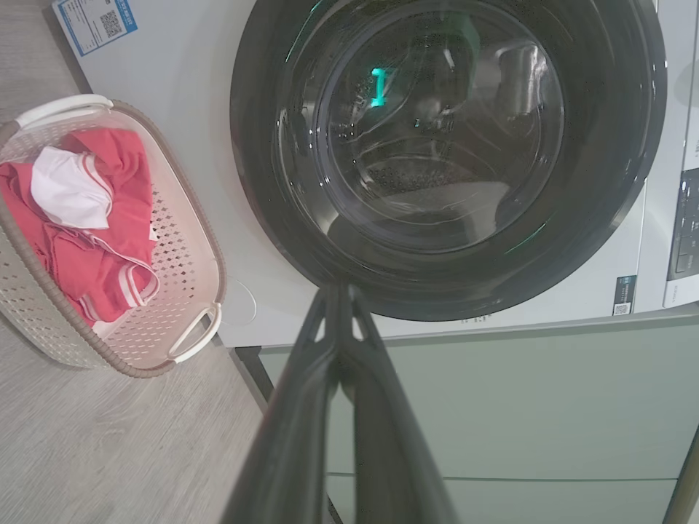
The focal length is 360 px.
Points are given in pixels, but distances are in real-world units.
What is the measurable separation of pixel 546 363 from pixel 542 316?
0.114 metres

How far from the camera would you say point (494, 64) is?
1.375ft

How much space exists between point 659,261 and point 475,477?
1.993 ft

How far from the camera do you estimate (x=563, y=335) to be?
56.4cm

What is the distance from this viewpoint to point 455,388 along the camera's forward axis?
2.179ft

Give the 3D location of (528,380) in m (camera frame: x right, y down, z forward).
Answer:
(0.319, 0.210, 0.620)

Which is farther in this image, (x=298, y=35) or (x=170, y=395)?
(x=170, y=395)

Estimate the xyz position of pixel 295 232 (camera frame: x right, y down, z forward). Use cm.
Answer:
(-7.7, -4.2, 50.9)

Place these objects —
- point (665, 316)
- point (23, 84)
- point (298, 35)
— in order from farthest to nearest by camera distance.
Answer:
point (665, 316) → point (23, 84) → point (298, 35)

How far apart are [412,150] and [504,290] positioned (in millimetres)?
232

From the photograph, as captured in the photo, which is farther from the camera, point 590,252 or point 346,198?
point 346,198

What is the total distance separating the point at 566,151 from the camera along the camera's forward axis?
0.414m

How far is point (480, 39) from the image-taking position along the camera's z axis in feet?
1.356

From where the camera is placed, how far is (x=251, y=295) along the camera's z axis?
0.636m

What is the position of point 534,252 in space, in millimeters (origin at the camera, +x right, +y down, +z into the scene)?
(242, -13, 465)

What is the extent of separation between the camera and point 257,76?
432mm

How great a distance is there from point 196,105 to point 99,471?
1.721 feet

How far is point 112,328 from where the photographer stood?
49.3cm

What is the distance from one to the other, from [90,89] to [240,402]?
0.651 m

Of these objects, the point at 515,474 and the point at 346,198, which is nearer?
the point at 346,198

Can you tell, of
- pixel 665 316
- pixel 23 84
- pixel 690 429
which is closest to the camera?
pixel 23 84

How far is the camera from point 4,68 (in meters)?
0.435

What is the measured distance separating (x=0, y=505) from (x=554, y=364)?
0.776 meters
